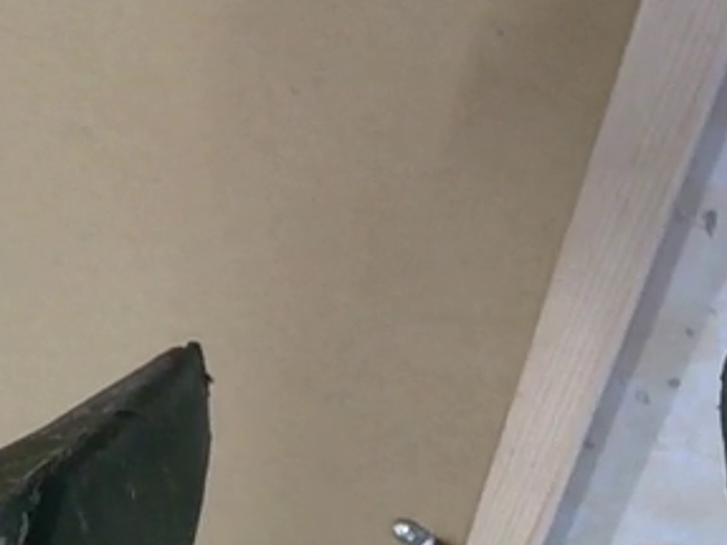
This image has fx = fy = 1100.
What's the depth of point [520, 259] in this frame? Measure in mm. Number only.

202

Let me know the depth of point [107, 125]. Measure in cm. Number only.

22.5

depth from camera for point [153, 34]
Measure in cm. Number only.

21.0

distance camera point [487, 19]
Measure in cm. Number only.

18.0

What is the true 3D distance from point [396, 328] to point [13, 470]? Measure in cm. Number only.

12.4

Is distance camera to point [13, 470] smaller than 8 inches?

yes

